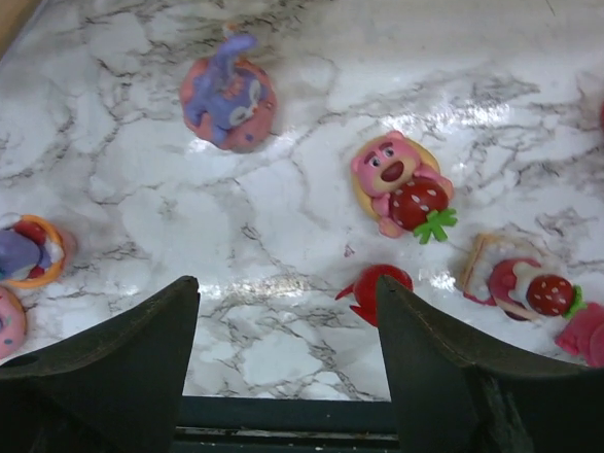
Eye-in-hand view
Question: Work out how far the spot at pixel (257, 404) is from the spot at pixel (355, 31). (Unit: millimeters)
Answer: 266

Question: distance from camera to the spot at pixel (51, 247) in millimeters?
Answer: 249

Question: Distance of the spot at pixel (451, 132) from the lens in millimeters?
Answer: 255

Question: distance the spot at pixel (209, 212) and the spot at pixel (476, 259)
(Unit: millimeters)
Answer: 177

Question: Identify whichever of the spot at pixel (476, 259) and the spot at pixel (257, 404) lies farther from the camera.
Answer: spot at pixel (257, 404)

